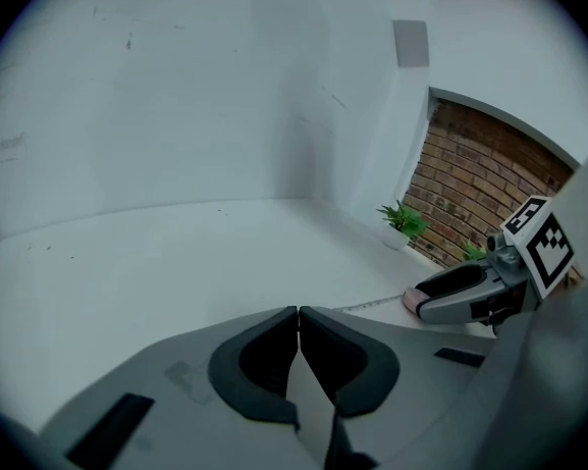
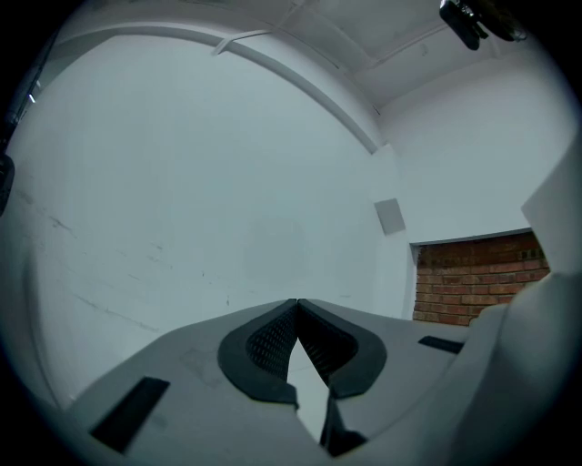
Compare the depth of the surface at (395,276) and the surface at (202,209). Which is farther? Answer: The surface at (395,276).
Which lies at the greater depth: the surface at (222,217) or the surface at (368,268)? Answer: The surface at (368,268).
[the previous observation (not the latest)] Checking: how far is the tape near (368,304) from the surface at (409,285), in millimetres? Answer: 109 mm.
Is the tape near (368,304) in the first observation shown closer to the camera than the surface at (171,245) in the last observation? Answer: Yes.
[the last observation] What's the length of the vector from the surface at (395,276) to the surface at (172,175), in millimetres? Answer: 1061 mm.
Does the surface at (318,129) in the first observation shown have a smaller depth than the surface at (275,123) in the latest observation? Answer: Yes.
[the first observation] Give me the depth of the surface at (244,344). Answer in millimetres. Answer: 56 mm.
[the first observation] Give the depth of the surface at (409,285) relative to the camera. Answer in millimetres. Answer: 208 mm.
